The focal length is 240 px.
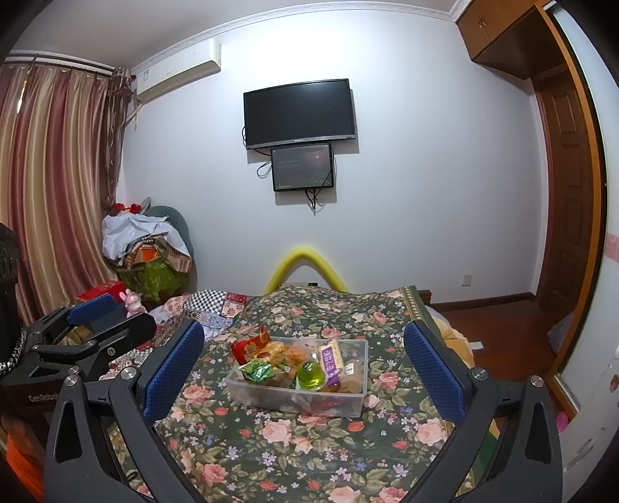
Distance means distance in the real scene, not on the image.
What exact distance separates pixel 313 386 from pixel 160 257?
5.098 ft

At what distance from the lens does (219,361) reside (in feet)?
1.728

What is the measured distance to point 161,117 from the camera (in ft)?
5.052

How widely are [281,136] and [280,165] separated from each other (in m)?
0.193

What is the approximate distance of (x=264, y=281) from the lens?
178.4 cm

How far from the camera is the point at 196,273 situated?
185.7cm

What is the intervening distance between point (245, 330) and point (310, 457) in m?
0.441

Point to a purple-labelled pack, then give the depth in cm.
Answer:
(331, 359), 41.5 cm

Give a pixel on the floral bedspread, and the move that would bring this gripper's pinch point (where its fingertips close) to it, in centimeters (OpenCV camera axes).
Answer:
(294,437), offset (-1.4, 26.5, 18.7)

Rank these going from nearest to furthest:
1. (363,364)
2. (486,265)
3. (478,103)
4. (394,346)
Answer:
(363,364)
(394,346)
(478,103)
(486,265)

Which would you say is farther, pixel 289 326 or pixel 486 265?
pixel 486 265

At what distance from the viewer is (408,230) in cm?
152.0

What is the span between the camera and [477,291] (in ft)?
5.102

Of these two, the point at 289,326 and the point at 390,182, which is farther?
the point at 390,182

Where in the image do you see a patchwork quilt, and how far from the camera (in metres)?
(216, 306), 1.102 metres

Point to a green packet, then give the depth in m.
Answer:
(258, 372), 0.378 m

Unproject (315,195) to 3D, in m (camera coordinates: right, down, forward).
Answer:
(0.085, -0.409, 1.550)

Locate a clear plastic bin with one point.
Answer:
[267,397]

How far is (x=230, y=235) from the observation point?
1.721 metres

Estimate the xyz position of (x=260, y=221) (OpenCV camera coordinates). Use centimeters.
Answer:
(-29.9, -24.8, 166.0)

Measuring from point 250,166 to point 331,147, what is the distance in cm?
57.7

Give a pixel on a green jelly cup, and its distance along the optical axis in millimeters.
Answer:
(310, 375), 372 millimeters

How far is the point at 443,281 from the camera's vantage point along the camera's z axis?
157.8 centimetres
